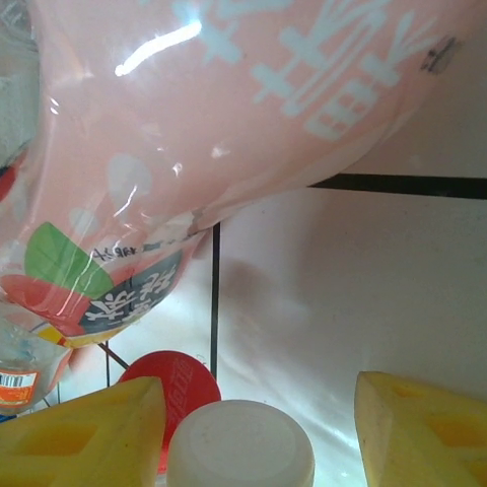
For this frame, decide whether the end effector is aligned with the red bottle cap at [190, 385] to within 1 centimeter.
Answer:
no
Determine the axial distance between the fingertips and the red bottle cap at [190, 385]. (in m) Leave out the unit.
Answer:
0.013
